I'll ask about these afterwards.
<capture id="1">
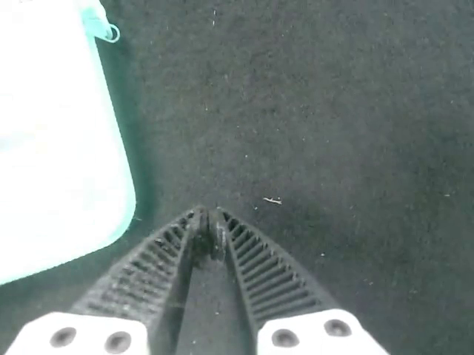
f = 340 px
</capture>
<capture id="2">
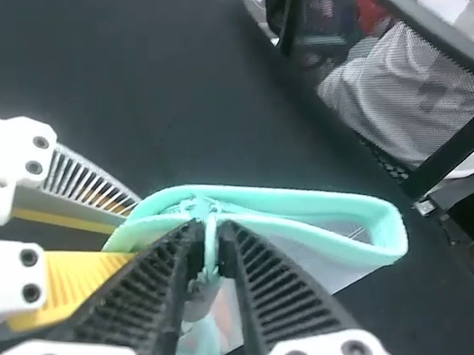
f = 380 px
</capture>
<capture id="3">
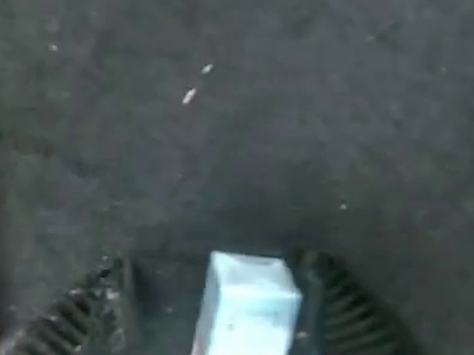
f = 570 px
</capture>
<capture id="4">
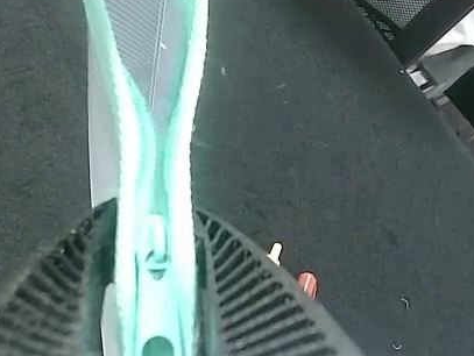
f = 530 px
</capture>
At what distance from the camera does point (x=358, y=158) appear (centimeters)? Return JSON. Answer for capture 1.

{"value_cm": 17.0}

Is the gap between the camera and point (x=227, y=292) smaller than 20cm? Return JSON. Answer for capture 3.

{"value": true}

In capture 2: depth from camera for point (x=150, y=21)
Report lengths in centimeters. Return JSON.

{"value_cm": 57.8}

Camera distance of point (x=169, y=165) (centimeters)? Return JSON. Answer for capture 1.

{"value_cm": 16.9}

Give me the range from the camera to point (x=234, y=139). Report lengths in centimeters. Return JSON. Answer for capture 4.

{"value_cm": 38.3}

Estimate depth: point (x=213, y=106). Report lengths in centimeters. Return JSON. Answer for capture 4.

{"value_cm": 38.7}

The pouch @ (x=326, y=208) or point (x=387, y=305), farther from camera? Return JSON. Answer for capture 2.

{"value": "point (x=387, y=305)"}

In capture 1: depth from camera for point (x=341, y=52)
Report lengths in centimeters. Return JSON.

{"value_cm": 18.7}

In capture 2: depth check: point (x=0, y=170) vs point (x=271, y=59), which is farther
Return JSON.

{"value": "point (x=271, y=59)"}

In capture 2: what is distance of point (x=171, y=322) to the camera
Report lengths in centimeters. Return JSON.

{"value_cm": 9.2}

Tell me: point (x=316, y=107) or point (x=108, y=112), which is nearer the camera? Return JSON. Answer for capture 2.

{"value": "point (x=108, y=112)"}

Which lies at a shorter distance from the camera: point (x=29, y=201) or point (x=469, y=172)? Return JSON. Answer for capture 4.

{"value": "point (x=29, y=201)"}

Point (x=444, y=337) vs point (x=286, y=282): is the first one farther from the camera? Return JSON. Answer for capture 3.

{"value": true}

